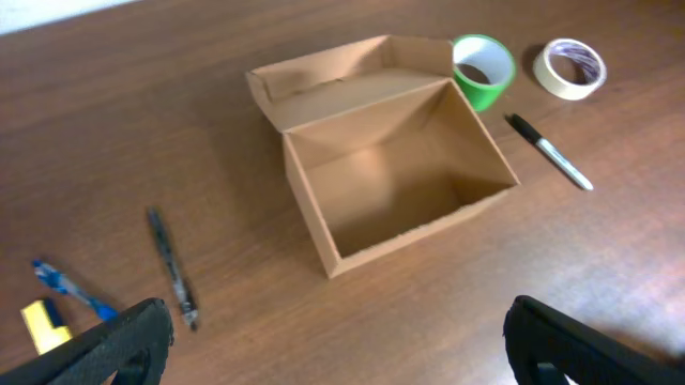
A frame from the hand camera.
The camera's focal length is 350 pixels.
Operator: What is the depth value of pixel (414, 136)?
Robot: Approximately 45.2 cm.
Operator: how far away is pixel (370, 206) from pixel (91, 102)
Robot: Straight line: 37.0 cm.
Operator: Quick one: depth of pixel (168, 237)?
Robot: I'd estimate 37.9 cm.
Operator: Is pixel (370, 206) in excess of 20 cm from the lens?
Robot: yes
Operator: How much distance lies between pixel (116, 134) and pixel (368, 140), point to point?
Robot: Approximately 30.5 cm.
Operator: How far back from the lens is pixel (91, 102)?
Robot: Maybe 42.9 cm.
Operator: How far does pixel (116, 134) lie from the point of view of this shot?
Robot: Maybe 41.7 cm.
